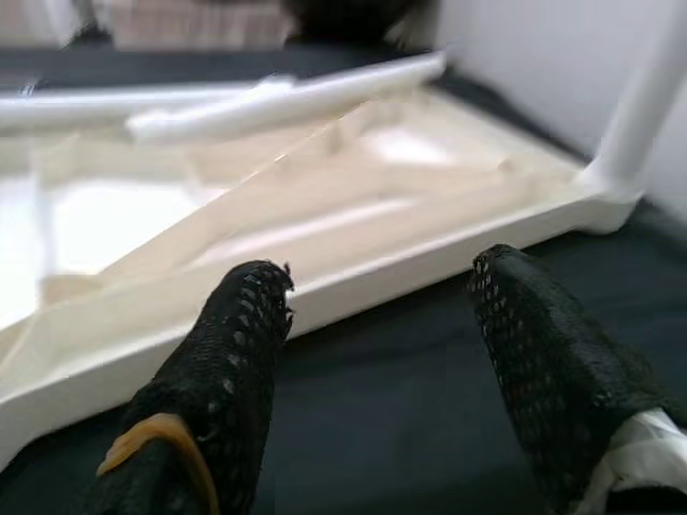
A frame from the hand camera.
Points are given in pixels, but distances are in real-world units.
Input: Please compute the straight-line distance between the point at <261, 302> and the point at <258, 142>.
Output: Somewhere around 0.337 m.
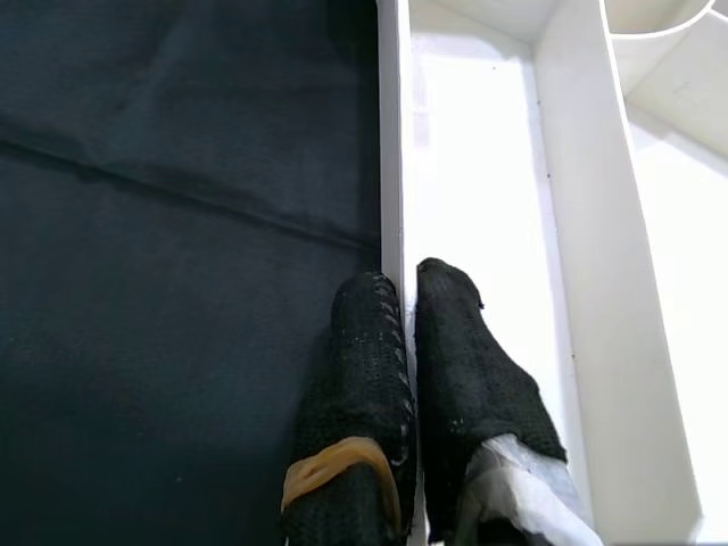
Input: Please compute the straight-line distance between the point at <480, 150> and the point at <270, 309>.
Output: Somewhere around 0.095 m.
